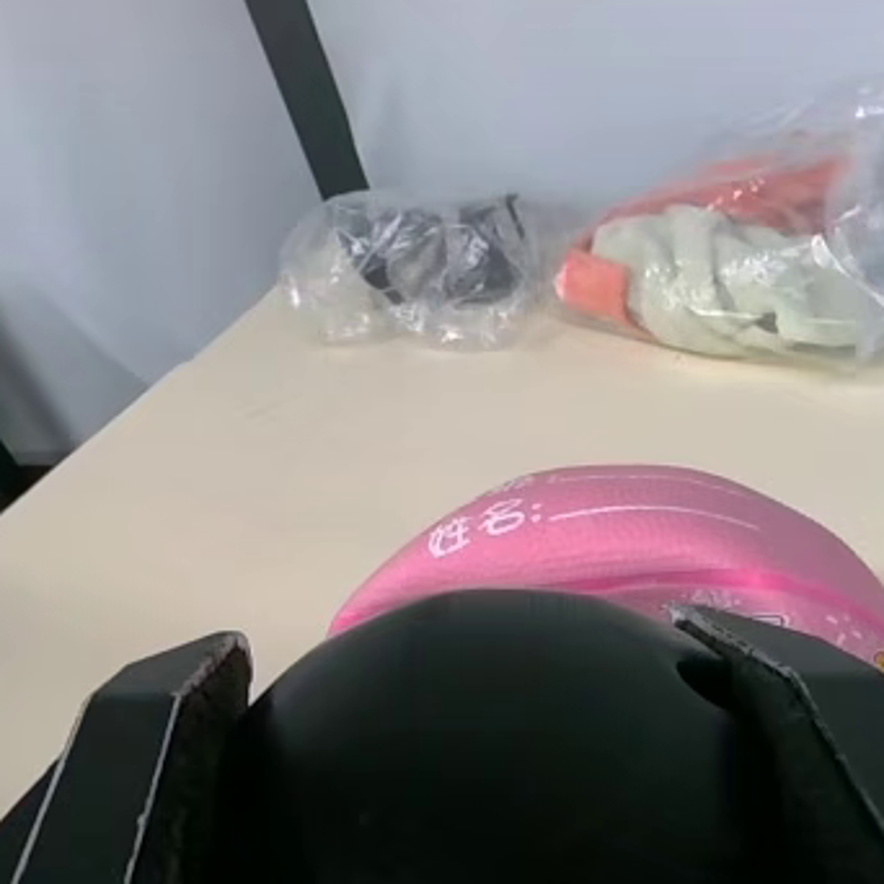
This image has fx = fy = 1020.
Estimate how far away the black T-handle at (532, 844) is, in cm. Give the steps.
Real size ≈ 3.9 cm
Edge pixels: (225, 811), (741, 867)
Size in the image = √((741 − 225)² + (867 − 811)²) = 519 px
Distance = focal length × real size / size in the image = 1020 × 3.9 / 519 = 7.7 cm
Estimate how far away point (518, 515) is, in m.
0.27
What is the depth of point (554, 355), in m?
0.65
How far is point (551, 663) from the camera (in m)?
0.08
